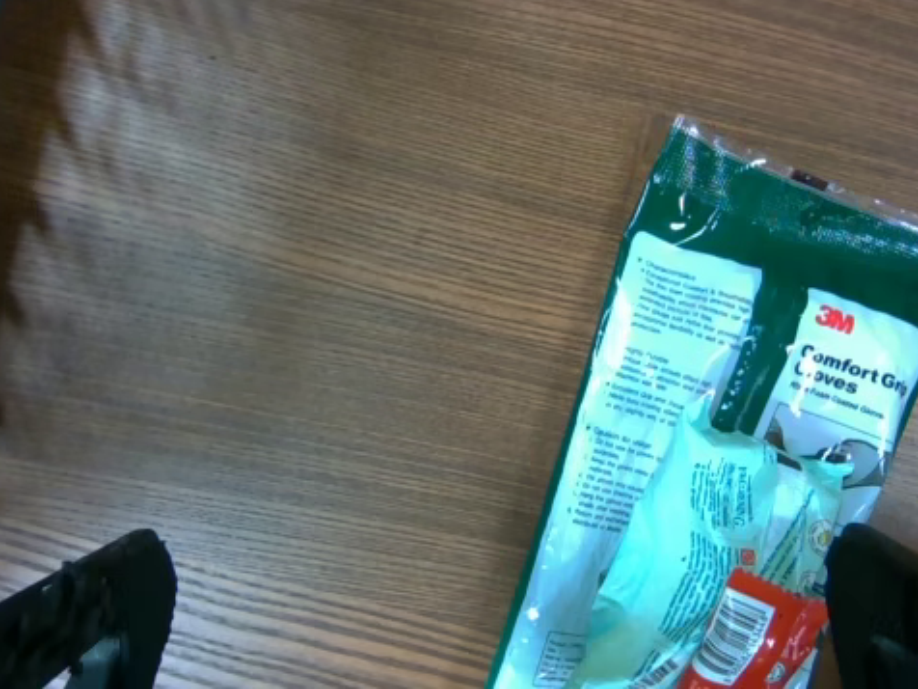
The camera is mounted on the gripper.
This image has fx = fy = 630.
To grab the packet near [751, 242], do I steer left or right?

Right.

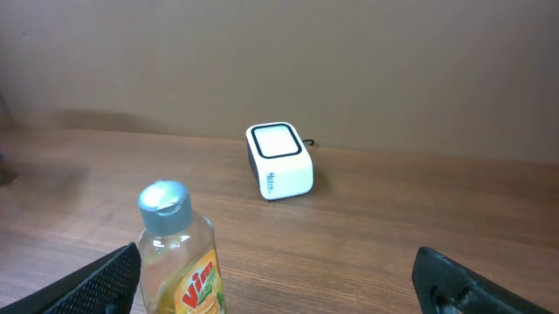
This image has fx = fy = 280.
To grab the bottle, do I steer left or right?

Left.

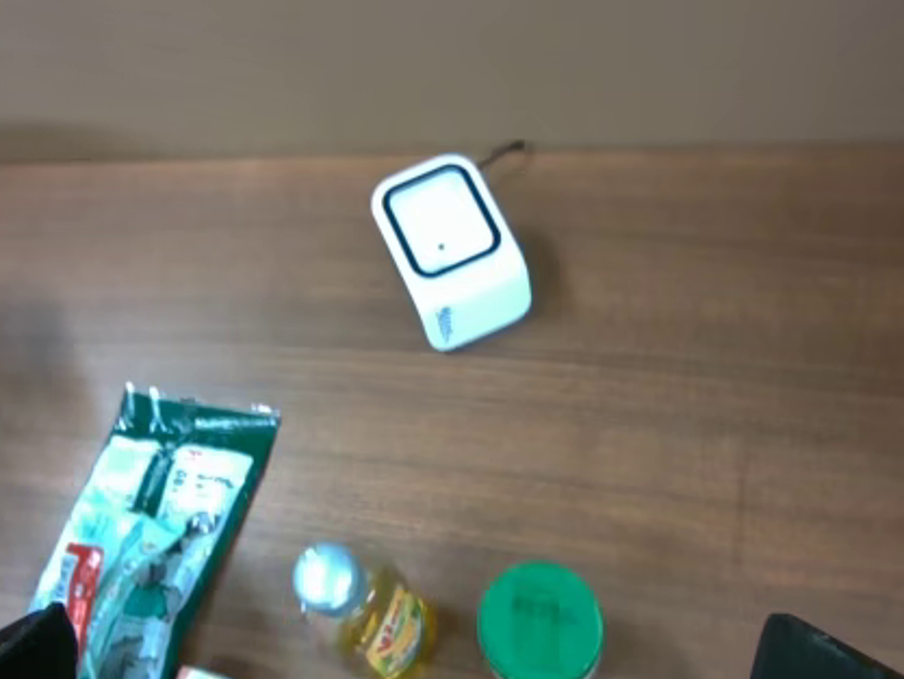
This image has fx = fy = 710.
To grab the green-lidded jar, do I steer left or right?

Right.

